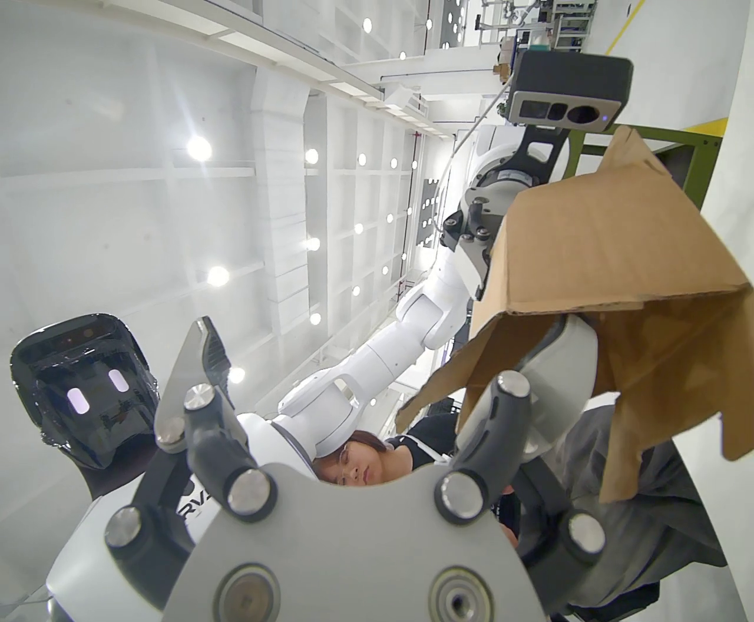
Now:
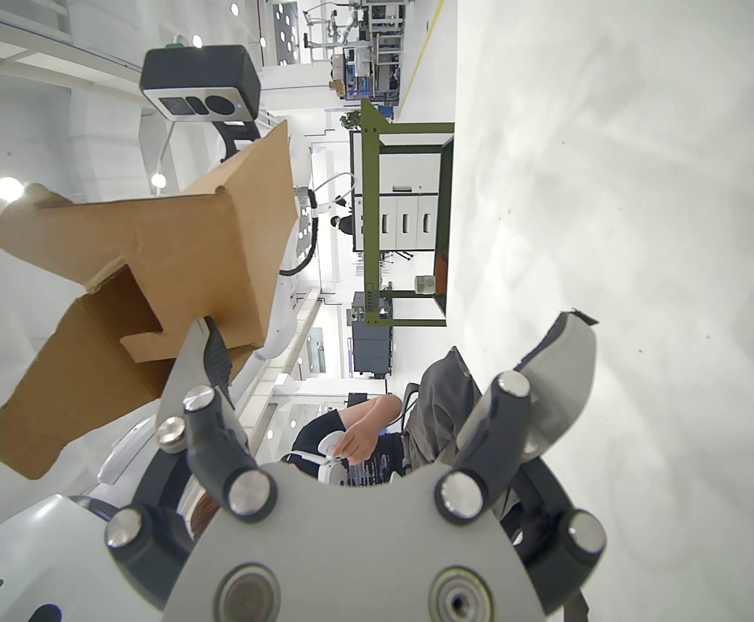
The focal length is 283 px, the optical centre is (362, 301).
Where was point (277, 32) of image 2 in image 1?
[445, 13]
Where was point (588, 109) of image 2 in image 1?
out of view
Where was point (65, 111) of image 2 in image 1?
[251, 87]
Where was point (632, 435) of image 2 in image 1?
out of view
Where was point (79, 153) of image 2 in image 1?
[257, 125]
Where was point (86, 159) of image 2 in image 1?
[263, 131]
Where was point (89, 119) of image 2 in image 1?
[270, 95]
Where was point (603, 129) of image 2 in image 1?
out of view
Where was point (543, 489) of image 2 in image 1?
on the gripper
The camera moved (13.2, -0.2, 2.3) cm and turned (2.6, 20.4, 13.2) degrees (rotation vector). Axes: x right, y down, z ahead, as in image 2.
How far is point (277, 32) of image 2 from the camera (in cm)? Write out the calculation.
Same point in image 1: (445, 13)
Lens distortion: too large to triangulate
Depth: about 540.5 cm
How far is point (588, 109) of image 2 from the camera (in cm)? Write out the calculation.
Same point in image 1: out of view, so can't triangulate
Depth: about 17.0 cm
